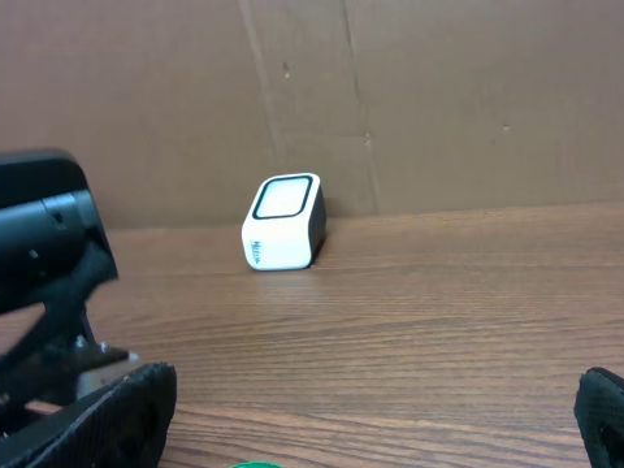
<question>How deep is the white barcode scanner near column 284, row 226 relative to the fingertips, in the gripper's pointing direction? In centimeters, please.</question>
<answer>39.9 cm</answer>
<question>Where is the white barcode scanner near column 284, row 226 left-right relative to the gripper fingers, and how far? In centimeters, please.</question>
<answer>11.7 cm to the left</answer>
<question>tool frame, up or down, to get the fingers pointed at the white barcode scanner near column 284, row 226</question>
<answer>down</answer>
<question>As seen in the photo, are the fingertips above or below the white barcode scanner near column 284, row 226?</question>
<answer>below</answer>
